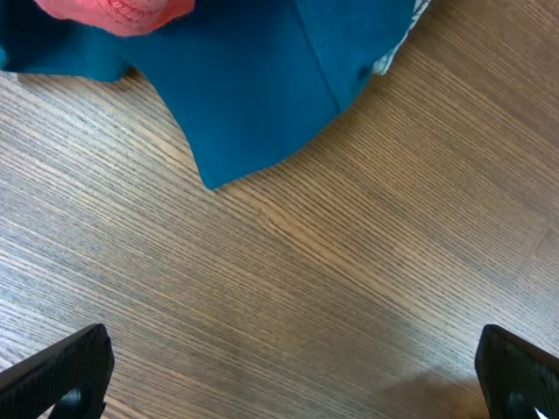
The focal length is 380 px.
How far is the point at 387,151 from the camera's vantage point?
0.22 m

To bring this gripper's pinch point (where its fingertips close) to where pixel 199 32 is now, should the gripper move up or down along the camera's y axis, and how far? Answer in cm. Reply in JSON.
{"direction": "up", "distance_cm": 9.7}

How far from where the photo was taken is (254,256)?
0.691 feet

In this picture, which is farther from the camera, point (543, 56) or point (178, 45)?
point (543, 56)

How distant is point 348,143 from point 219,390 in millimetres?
157

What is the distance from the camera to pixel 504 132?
228mm

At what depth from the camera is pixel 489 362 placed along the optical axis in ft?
0.29

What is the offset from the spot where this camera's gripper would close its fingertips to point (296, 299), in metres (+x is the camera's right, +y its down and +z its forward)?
(0.006, 0.018, 0.121)

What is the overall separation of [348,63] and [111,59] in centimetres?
11.1

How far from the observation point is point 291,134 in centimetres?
16.6

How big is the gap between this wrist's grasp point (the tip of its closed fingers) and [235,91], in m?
0.10

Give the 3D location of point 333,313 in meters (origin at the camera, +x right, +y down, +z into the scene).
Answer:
(0.032, 0.061, 0.220)

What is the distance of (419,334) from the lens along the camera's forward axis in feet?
0.76

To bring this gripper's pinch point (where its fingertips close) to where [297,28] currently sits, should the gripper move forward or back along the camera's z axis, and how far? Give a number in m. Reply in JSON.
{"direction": "forward", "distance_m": 0.039}

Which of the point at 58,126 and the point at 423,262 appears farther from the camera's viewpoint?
the point at 423,262

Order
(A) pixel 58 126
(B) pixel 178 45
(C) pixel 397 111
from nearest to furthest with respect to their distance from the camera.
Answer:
(B) pixel 178 45, (A) pixel 58 126, (C) pixel 397 111

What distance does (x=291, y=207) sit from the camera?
211 millimetres

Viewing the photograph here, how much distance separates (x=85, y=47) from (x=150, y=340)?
14.9 centimetres

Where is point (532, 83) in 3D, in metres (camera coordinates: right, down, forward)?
(0.160, -0.080, 0.229)

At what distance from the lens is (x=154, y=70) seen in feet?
0.50

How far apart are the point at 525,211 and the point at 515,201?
0.034 ft

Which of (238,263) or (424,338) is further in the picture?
(424,338)

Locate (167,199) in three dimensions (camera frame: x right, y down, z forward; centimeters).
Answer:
(-5.9, -0.5, 20.1)

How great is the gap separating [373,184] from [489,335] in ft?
0.45

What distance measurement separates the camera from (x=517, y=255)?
0.24 m

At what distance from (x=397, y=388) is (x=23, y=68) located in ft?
0.87

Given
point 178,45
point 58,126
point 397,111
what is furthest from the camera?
point 397,111
